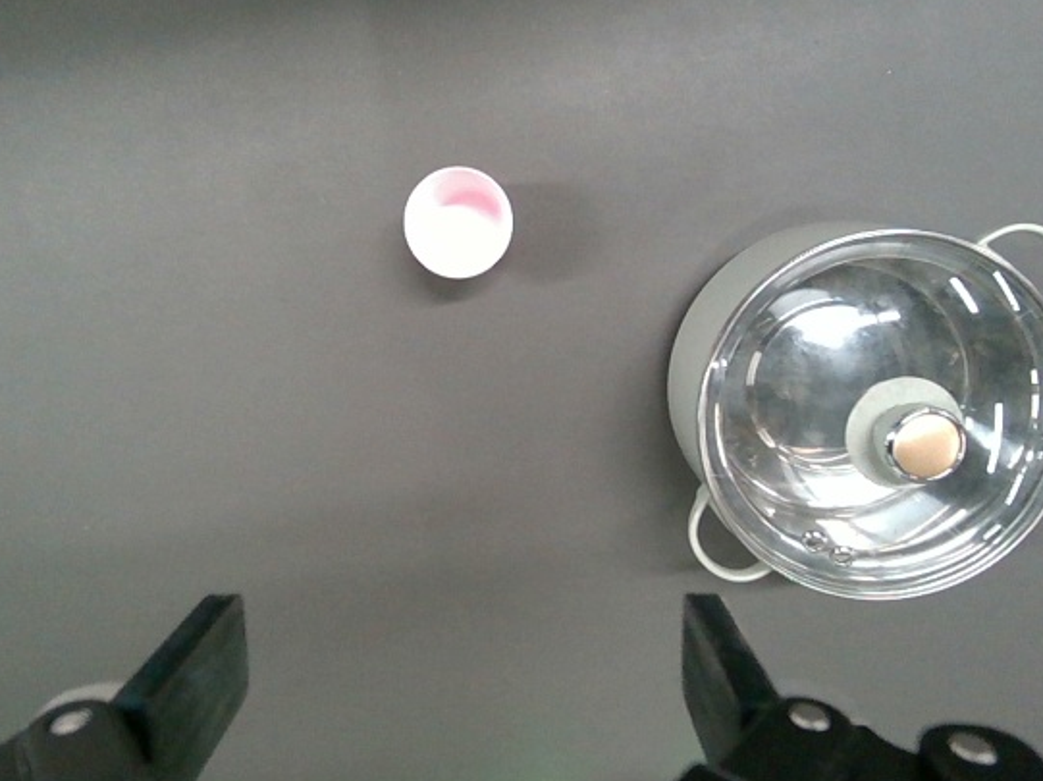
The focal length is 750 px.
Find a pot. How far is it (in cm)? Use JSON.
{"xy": [876, 394], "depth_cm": 44.2}
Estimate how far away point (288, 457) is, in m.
0.646
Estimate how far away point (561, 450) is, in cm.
63.0
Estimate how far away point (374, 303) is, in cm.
61.9
